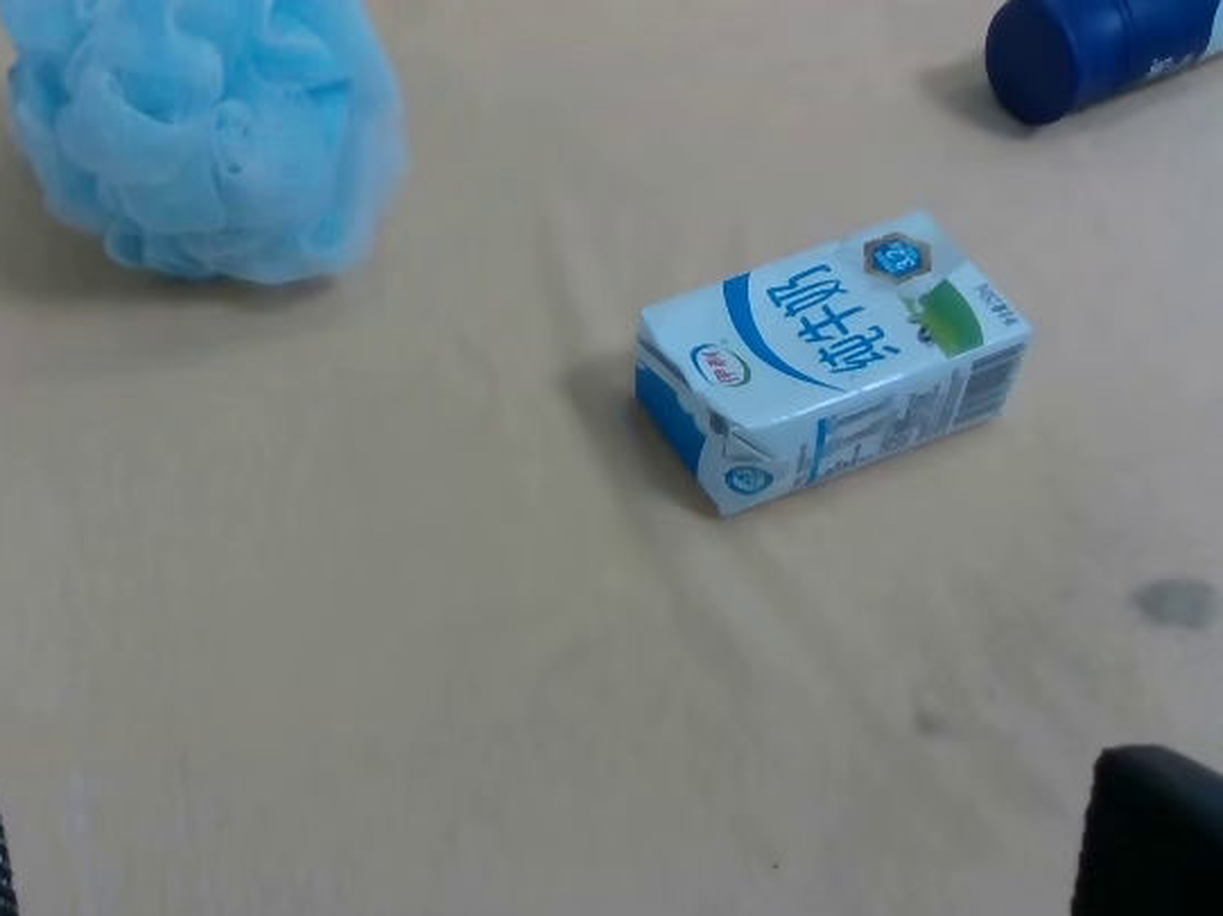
From end to end, how long is the carton? (Unit: cm)
11 centimeters
Quick check: the carton wider than 13 centimeters?
Nope
